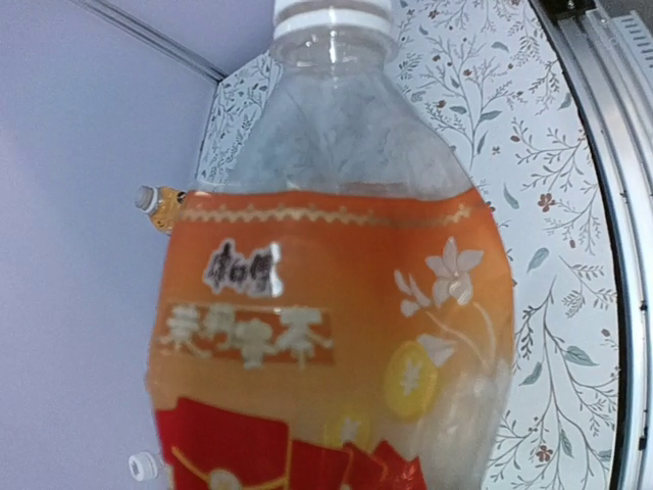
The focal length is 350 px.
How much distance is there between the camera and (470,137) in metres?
0.358

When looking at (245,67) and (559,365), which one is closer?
(559,365)

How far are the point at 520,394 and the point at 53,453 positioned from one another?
0.712 m

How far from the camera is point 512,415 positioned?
0.259 m

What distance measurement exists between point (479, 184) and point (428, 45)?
9.25 inches

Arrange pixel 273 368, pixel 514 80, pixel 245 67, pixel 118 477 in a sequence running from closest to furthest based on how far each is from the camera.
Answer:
pixel 273 368 < pixel 514 80 < pixel 118 477 < pixel 245 67

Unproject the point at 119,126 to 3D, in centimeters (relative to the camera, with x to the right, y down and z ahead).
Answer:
(-43.1, -24.2, 62.4)

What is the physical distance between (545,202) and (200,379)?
347 millimetres

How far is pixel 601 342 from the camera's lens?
22.7 cm

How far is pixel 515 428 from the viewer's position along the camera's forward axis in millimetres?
253

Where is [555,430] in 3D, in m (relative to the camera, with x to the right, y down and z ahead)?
(0.206, 0.168, 0.230)

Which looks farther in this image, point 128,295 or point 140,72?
point 140,72

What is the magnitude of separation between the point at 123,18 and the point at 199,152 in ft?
1.309

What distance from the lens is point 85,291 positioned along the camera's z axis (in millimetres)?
529

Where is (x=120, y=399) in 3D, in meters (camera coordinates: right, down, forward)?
(-0.385, 0.302, 0.538)

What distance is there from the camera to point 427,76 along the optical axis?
0.415m

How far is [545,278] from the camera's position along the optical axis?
27.6 centimetres

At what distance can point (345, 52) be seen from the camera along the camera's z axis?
6.7 cm

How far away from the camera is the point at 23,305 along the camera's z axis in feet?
1.417

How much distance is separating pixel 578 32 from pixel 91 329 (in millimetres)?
872

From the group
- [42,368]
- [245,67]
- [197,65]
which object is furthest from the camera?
[197,65]

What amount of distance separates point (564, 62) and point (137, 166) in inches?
29.86

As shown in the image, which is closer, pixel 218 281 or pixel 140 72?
pixel 218 281
